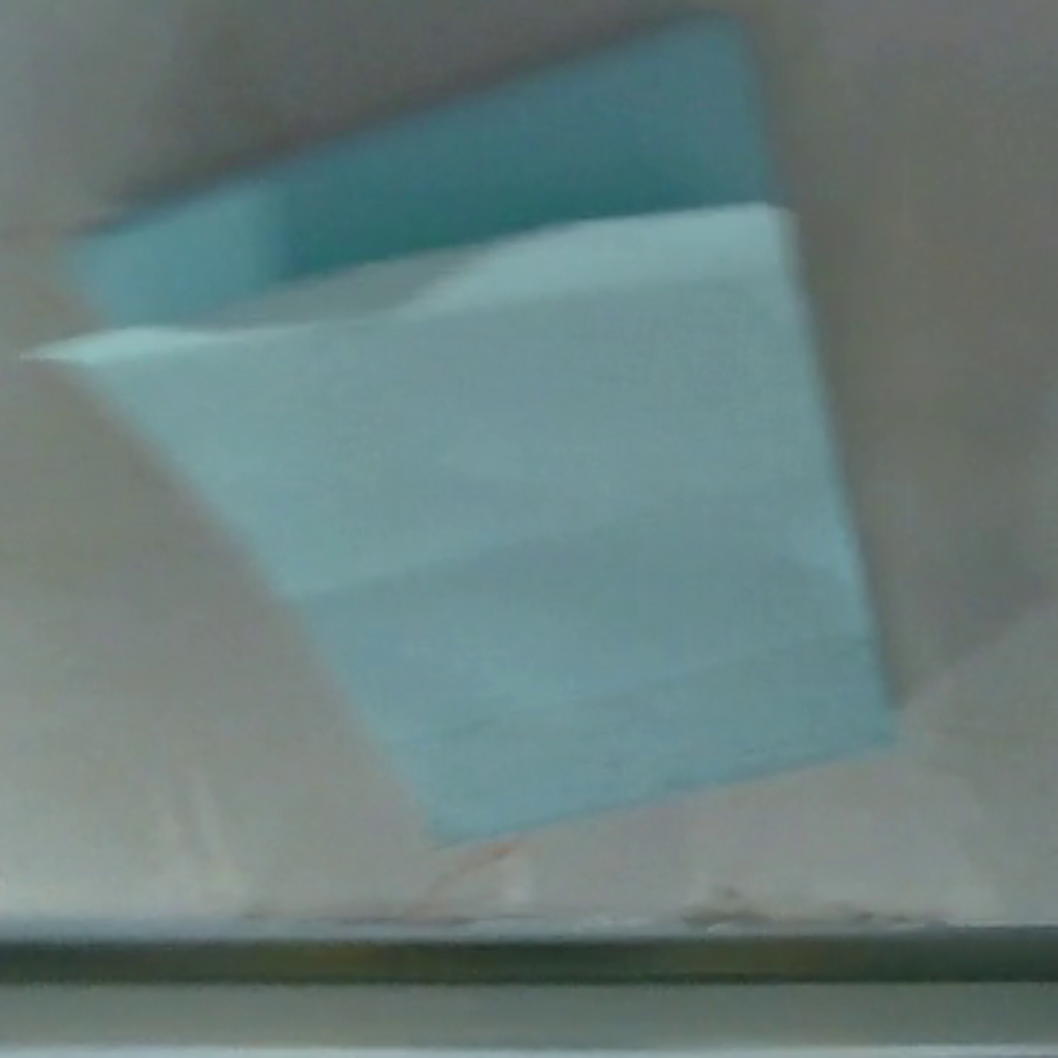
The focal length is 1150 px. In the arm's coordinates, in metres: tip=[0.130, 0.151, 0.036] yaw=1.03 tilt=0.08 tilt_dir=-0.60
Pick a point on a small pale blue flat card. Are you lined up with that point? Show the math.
Small pale blue flat card: pixel (540, 499)
Spot straight below the gripper: (556, 669)
Gap right in the image ≈ -0.002 m
Gap up in the image ≈ 0.022 m
Image right, in the arm's axes = (cos(yaw), sin(yaw)) = (cos(1.03), sin(1.03)) = (0.515, 0.857)
Image up, in the arm's axes = (-sin(yaw), cos(yaw)) = (-0.857, 0.515)
Move = gap right × image right + gap up × image up = -0.002 × (0.515, 0.857) + 0.022 × (-0.857, 0.515) = (-0.020, 0.010) m
Goal = tip + move = (0.130, 0.151) + (-0.020, 0.010) = (0.110, 0.161) m
Distance to move = √((-0.020)² + 0.010²) = 0.022 m
Lined up (within 0.02 m)? 0.022 ≥ 0.02, so no
